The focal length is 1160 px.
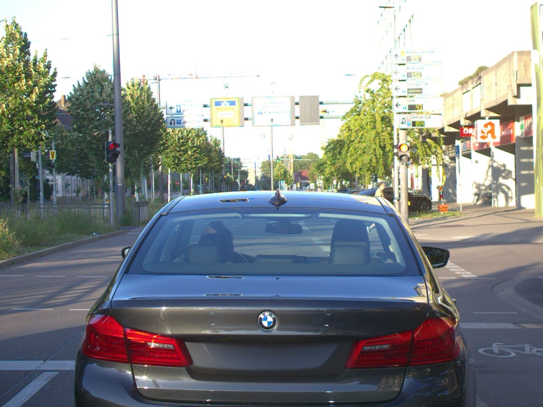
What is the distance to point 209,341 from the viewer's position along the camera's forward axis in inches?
180

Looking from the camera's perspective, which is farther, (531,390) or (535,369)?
(535,369)

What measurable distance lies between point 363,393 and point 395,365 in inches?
6.7

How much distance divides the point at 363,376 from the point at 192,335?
0.69 metres

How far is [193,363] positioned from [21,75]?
101 feet

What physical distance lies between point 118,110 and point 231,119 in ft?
79.7

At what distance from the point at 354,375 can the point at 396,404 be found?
0.67ft

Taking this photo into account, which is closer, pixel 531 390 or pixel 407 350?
pixel 407 350

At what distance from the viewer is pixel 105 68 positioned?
5221 cm

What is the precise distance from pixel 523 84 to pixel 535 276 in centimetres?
2948

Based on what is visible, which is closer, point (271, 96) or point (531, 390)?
point (531, 390)

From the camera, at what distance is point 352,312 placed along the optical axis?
14.8ft

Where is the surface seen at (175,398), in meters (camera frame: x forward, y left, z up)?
(4.60, 0.38, -0.77)

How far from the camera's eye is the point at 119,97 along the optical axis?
51294 millimetres

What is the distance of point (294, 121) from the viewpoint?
75.0 metres

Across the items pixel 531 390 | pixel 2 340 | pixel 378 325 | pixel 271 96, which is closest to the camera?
pixel 378 325

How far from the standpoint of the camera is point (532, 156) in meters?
55.3

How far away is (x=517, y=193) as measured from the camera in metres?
62.5

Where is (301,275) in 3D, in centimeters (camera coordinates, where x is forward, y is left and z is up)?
(511, -13, -31)

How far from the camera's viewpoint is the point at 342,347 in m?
4.57

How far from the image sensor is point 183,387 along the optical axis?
463cm

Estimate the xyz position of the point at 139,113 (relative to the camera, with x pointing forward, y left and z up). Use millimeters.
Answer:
(53079, 6005, 4076)

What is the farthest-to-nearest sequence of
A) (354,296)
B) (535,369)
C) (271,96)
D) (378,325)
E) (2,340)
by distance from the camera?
(271,96), (2,340), (535,369), (354,296), (378,325)
